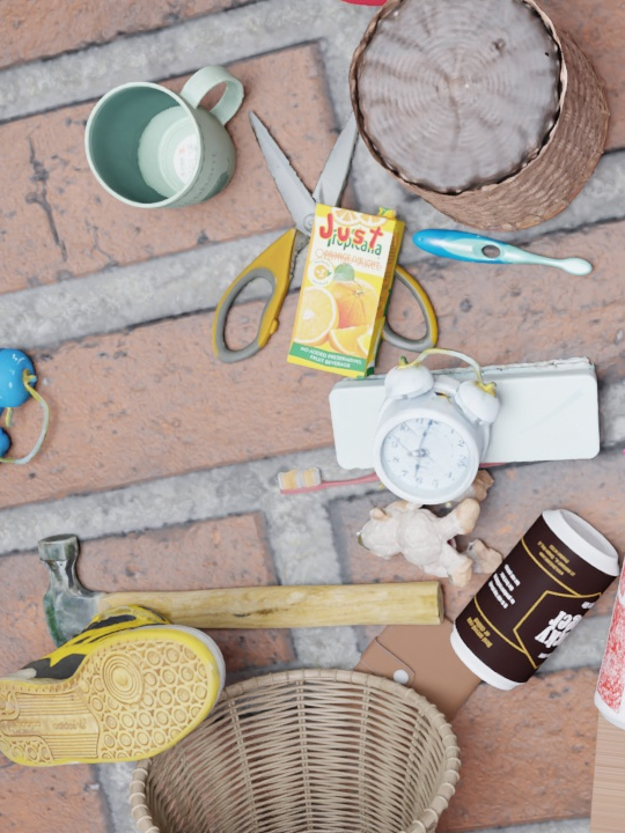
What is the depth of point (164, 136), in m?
0.719
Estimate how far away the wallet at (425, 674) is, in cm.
84.8
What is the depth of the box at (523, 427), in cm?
78.9
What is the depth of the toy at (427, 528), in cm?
80.7
